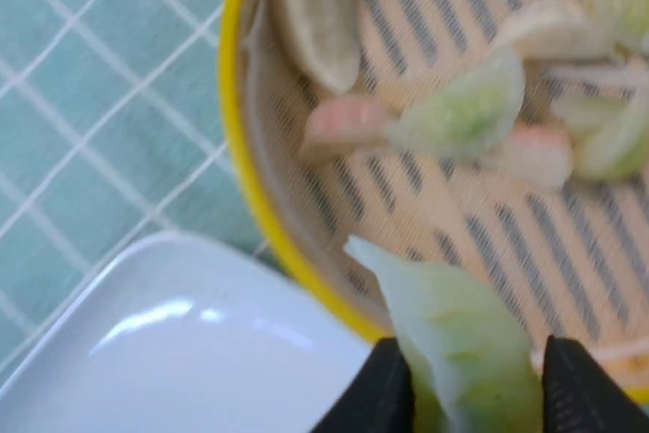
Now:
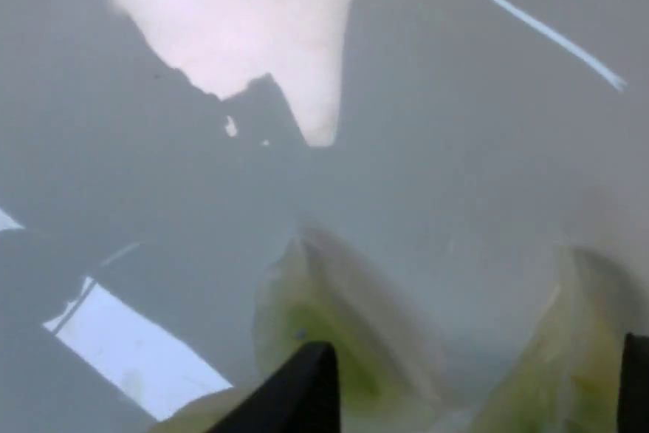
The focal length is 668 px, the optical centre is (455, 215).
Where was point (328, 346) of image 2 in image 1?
on the gripper
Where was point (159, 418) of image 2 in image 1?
out of view
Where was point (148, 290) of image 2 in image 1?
out of view
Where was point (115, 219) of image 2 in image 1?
out of view
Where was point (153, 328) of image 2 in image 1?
out of view
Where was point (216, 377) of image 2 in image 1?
out of view
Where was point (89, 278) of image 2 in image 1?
out of view
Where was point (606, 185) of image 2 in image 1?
out of view
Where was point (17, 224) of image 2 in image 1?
out of view
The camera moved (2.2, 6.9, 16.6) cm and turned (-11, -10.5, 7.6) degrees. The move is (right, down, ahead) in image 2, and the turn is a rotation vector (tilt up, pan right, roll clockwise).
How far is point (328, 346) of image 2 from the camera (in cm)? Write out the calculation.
In image 1: it moves with the camera, so can't triangulate
Depth by eye ≈ 11.2 cm
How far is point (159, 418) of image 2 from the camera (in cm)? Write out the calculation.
In image 1: out of view, so can't triangulate
Depth by eye ≈ 16.7 cm
